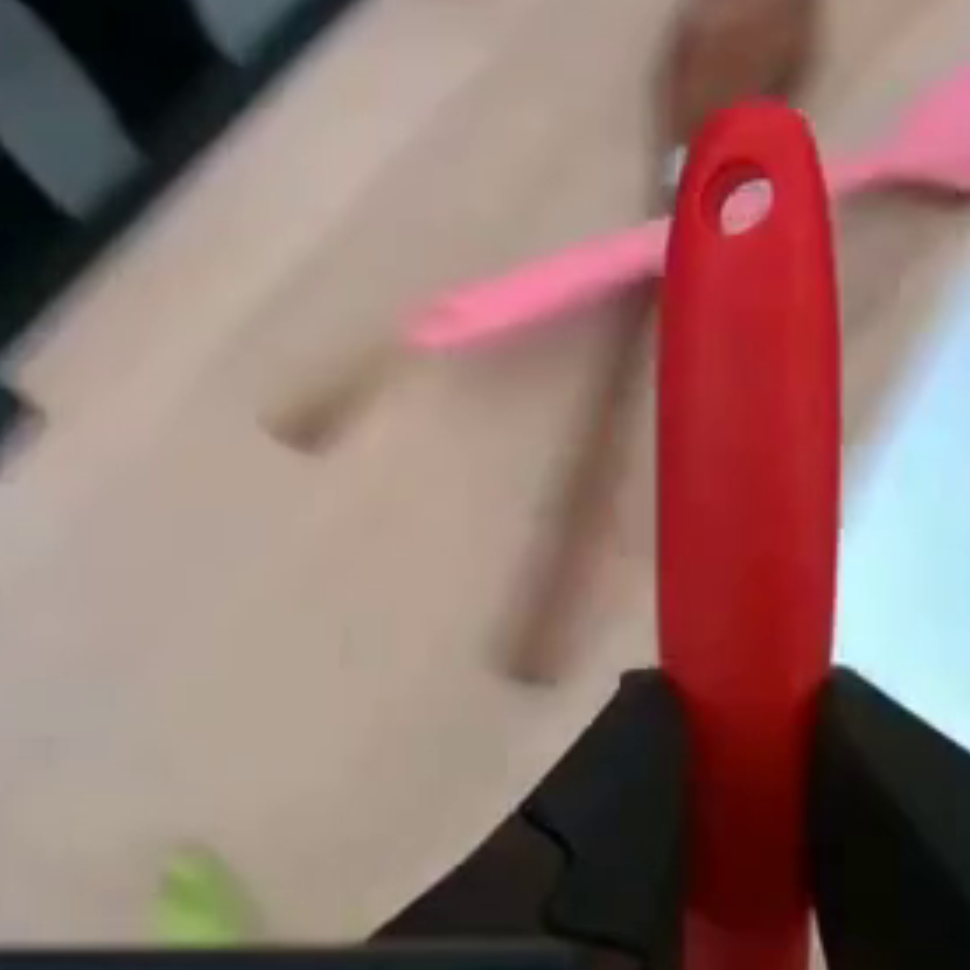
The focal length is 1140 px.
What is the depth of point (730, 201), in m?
0.105
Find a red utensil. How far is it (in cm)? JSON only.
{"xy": [744, 411], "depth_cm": 9.9}
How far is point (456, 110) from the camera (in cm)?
33.8
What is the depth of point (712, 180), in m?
0.104
